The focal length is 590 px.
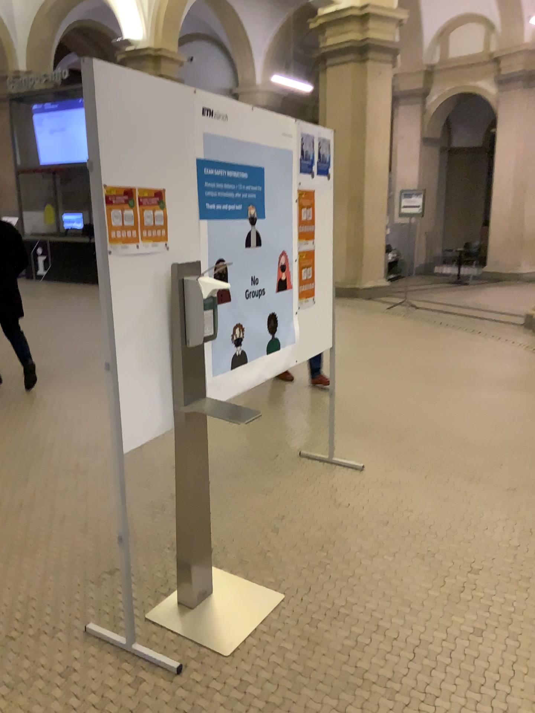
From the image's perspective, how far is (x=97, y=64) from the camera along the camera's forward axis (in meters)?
1.72

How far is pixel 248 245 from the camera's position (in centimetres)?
255

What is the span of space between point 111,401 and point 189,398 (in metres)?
0.34

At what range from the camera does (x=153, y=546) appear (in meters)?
2.72

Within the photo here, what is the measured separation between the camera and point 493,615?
2246 mm

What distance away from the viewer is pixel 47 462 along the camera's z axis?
12.0ft

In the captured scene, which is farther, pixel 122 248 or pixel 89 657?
pixel 89 657

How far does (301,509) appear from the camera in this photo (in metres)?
3.06

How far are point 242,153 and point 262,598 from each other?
1803mm

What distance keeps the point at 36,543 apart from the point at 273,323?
1517 millimetres

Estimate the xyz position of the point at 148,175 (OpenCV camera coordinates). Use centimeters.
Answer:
(-39, -57, 193)

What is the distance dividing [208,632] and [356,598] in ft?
1.96

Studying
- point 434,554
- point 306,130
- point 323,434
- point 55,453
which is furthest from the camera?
point 323,434

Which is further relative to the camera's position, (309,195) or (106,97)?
(309,195)

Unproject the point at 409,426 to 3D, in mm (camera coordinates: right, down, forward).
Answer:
(1020, 552, 4215)

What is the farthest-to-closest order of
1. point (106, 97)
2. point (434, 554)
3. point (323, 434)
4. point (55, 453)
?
1. point (323, 434)
2. point (55, 453)
3. point (434, 554)
4. point (106, 97)

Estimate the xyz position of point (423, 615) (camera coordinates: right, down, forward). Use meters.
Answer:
(0.60, 1.01, 2.25)

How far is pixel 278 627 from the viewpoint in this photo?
2.19m

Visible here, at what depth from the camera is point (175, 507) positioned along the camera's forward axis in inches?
89.5

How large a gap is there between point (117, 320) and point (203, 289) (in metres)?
0.34

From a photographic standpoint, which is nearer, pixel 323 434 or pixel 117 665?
pixel 117 665

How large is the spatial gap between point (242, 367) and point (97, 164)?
45.0 inches

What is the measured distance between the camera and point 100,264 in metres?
1.79
